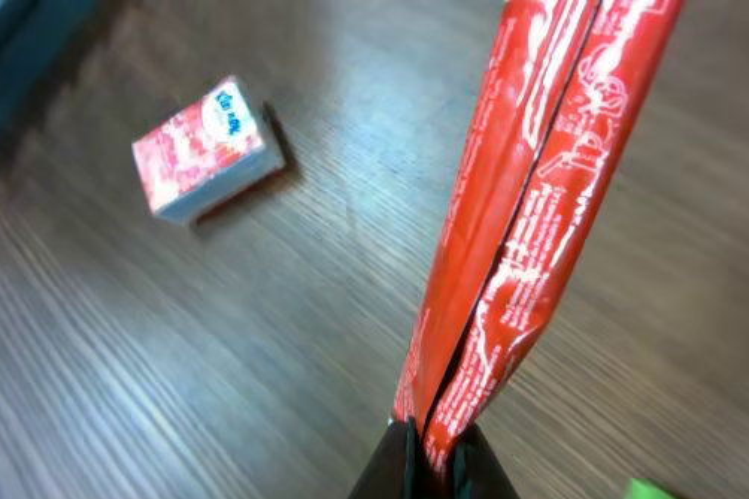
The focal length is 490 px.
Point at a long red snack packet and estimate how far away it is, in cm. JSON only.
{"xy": [546, 139], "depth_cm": 7.2}
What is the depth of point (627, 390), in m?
0.21
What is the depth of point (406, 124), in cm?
26.3
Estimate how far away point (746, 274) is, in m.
0.21
